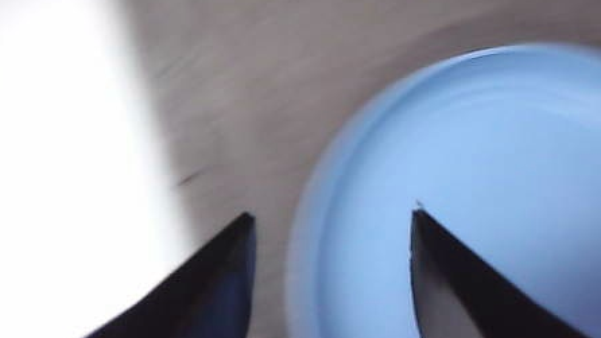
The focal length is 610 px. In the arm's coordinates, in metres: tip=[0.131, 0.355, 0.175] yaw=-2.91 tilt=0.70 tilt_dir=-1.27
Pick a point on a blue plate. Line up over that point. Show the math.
Blue plate: at (570, 163)
Going straight down, the gripper lands at: (348, 262)
Offset right in the picture ~ 0.099 m
Offset up in the picture ~ 0.044 m
Picture right, in the arm's axes = (cos(yaw), sin(yaw)) = (cos(-2.91), sin(-2.91)) = (-0.973, -0.230)
Picture up, in the arm's axes = (-sin(yaw), cos(yaw)) = (0.230, -0.973)
Move = offset right * picture right + offset up * picture up = 0.099 * (-0.973, -0.230) + 0.044 * (0.230, -0.973) = (-0.086, -0.066) m
New position = tip + move = (0.131, 0.355) + (-0.086, -0.066) = (0.045, 0.289) m
Distance to move = sqrt((-0.086)**2 + (-0.066)**2) = 0.108 m
Lined up before the move (within 0.02 m)? 0.108 >= 0.02, so no
